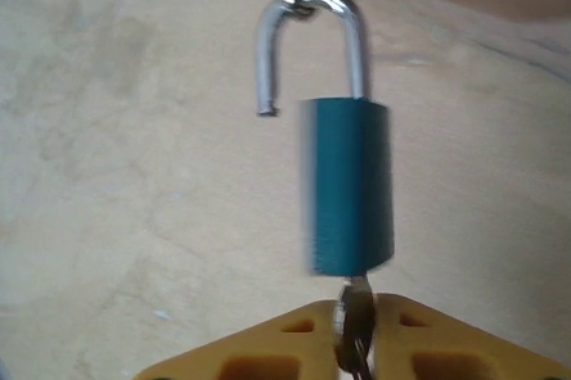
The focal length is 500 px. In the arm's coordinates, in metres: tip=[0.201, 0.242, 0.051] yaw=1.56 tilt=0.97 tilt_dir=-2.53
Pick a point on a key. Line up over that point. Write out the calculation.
Key: at (356, 328)
Spot straight below the gripper: (461, 320)
Gap right in the image: about 0.008 m, ignoring height (the point only appears left of the landing spot because of the viewpoint)
Gap up in the image: about 0.001 m
Image right, in the arm's axes = (cos(yaw), sin(yaw)) = (cos(1.56), sin(1.56)) = (0.011, 1.000)
Image up, in the arm's axes = (-sin(yaw), cos(yaw)) = (-1.000, 0.011)
Move = gap right * image right + gap up * image up = 0.008 * (0.011, 1.000) + 0.001 * (-1.000, 0.011) = (-0.001, 0.008) m
Goal = tip + move = (0.201, 0.242) + (-0.001, 0.008) = (0.200, 0.250) m
Distance to move = sqrt((-0.001)^2 + 0.008^2) = 0.008 m
Already lined up (within 0.02 m)? 0.008 < 0.02, so yes
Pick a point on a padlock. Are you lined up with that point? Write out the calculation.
Padlock: at (349, 188)
Spot straight below the gripper: (461, 320)
Gap right in the image: about 0.014 m, ignoring height (the point only appears left of the landing spot because of the viewpoint)
Gap up in the image: about 0.022 m
Image right, in the arm's axes = (cos(yaw), sin(yaw)) = (cos(1.56), sin(1.56)) = (0.011, 1.000)
Image up, in the arm's axes = (-sin(yaw), cos(yaw)) = (-1.000, 0.011)
Move = gap right * image right + gap up * image up = 0.014 * (0.011, 1.000) + 0.022 * (-1.000, 0.011) = (-0.022, 0.014) m
Goal = tip + move = (0.201, 0.242) + (-0.022, 0.014) = (0.179, 0.256) m
Distance to move = sqrt((-0.022)^2 + 0.014^2) = 0.026 m
Lined up (within 0.02 m)? 0.026 >= 0.02, so no
